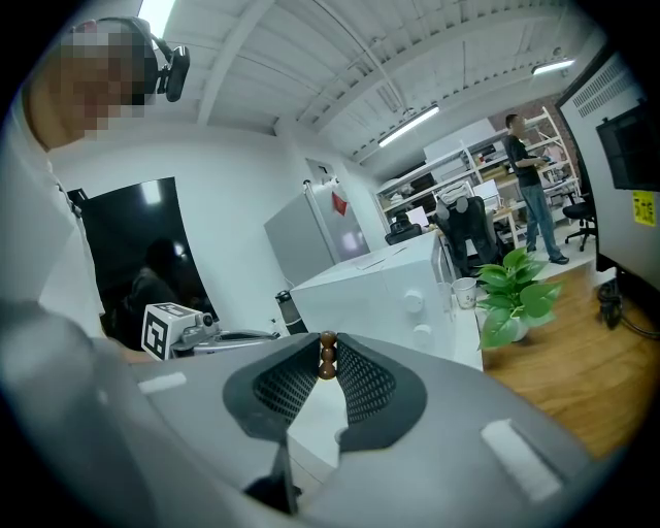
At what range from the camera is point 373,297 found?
1.073 feet

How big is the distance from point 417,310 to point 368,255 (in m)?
0.333

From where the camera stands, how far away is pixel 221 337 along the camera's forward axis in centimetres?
18.9

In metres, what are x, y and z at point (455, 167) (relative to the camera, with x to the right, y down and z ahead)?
(3.061, -2.276, 2.875)

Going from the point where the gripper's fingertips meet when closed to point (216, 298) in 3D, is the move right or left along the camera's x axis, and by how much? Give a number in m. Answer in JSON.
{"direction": "left", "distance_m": 0.732}

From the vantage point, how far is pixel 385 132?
2573 mm

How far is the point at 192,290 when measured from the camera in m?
0.505

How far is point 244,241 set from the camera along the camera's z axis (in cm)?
109.0

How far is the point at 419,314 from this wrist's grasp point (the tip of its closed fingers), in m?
0.248

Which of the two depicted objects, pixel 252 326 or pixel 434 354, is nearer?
pixel 434 354

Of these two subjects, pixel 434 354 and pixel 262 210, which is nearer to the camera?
pixel 434 354

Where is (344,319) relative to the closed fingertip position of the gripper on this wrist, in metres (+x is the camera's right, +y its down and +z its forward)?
(0.047, 0.106, 0.299)

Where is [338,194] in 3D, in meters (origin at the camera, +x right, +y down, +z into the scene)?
(0.063, -0.489, 1.102)

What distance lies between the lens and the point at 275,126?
5.268ft

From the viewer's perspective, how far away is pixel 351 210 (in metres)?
1.183

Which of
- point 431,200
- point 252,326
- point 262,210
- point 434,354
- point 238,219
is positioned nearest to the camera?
point 434,354

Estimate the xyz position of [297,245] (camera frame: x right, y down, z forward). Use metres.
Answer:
(-0.224, -0.099, 1.048)

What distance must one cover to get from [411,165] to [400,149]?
35.94 inches

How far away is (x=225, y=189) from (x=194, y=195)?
249mm

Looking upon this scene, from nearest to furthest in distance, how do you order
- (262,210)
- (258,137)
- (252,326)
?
(252,326), (262,210), (258,137)

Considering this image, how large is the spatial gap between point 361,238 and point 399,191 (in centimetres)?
285.1

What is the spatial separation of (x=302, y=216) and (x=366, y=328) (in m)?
0.782

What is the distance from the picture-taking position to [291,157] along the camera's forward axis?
62.50 inches

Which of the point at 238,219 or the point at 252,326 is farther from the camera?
the point at 238,219

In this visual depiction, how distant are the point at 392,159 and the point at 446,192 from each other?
109.26 inches

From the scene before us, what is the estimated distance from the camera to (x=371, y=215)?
282.4 centimetres

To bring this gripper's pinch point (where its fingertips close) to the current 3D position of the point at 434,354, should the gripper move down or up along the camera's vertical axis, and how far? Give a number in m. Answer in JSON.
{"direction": "down", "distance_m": 0.148}
